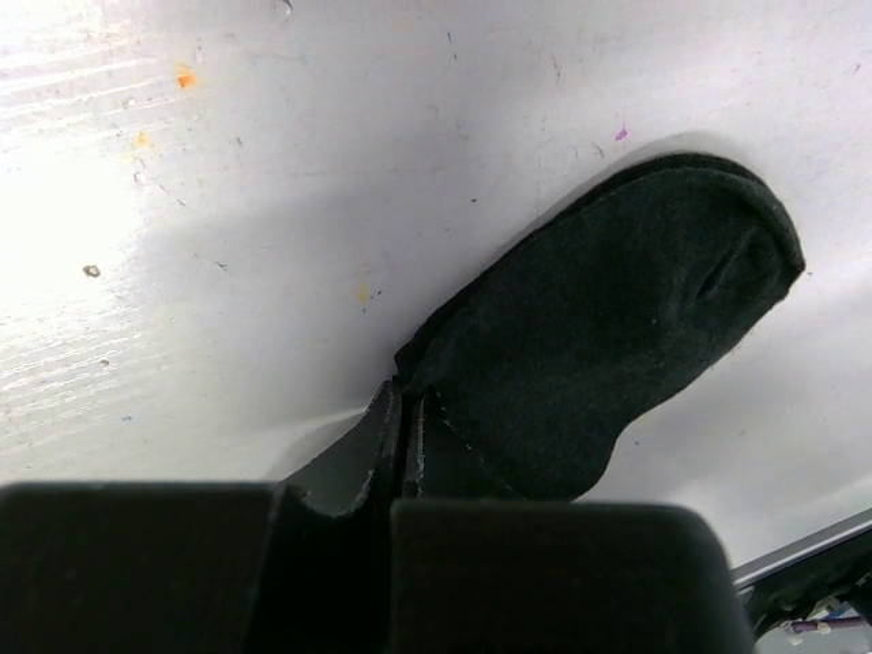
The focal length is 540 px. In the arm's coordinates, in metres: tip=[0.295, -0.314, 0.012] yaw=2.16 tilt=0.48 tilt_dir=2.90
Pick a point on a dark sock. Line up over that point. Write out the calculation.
Dark sock: pixel (621, 299)
Where the gripper would land: (408, 385)
Offset right in the image ≈ 0.062 m
Offset up in the image ≈ 0.020 m
Image right, in the arm's axes = (cos(yaw), sin(yaw)) = (cos(2.16), sin(2.16)) = (-0.556, 0.831)
Image up, in the arm's axes = (-sin(yaw), cos(yaw)) = (-0.831, -0.556)
Move = offset right · image right + offset up · image up = 0.062 · (-0.556, 0.831) + 0.020 · (-0.831, -0.556) = (-0.051, 0.040) m
Goal = tip + move = (0.295, -0.314) + (-0.051, 0.040) = (0.244, -0.274) m
Distance to move = √((-0.051)² + 0.040²) = 0.065 m
Lined up before the move (within 0.02 m)? 0.065 ≥ 0.02, so no
